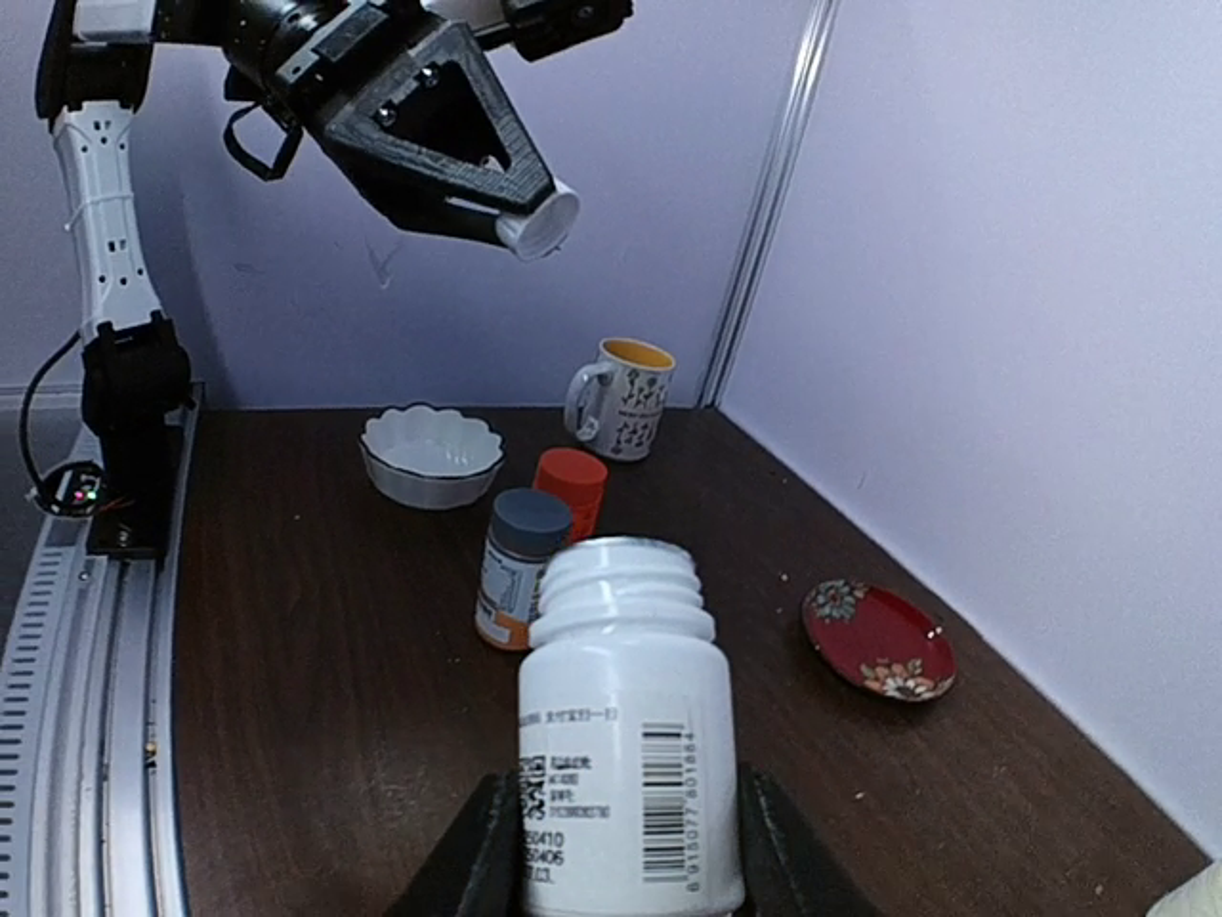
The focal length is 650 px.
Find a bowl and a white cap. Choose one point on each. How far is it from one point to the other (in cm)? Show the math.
Bowl: at (430, 449), depth ≈ 62.9 cm
White cap: at (531, 237), depth ≈ 21.3 cm
Gap across the image ≈ 17.3 cm
Depth gap = 62.9 - 21.3 = 41.6 cm
Straight-line distance = sqrt(gap across the image^2 + depth gap^2) = sqrt(17.3^2 + 41.6^2) = 45.1 cm
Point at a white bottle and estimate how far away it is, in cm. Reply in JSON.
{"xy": [631, 803], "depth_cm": 7.2}
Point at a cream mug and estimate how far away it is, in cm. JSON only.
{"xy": [617, 392], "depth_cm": 68.9}
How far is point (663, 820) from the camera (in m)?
0.071
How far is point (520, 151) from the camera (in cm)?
19.8
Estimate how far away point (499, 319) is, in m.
0.795
